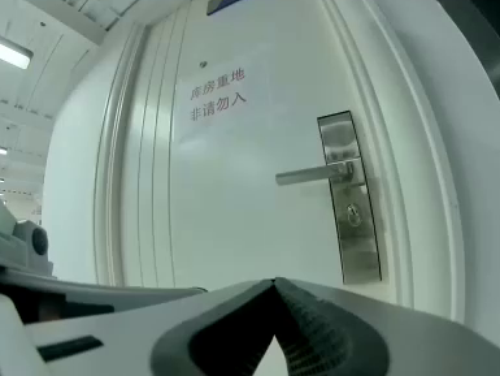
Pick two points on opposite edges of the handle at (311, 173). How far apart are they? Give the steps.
Physical size ≈ 13.0 cm
Endpoints: (275, 175), (353, 171)
Size in the image = √((353 − 275)² + (175 − 171)²) = 78 px
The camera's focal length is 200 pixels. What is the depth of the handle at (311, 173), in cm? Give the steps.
Distance = focal length × physical size / size in the image = 200 × 13.0 / 78 = 33.3 cm
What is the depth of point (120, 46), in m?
0.803
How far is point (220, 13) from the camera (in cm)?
60.2
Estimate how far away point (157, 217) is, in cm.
52.5
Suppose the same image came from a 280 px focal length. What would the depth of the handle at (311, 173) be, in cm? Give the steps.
Distance = focal length × physical size / size in the image = 280 × 13.0 / 78 = 46.7 cm
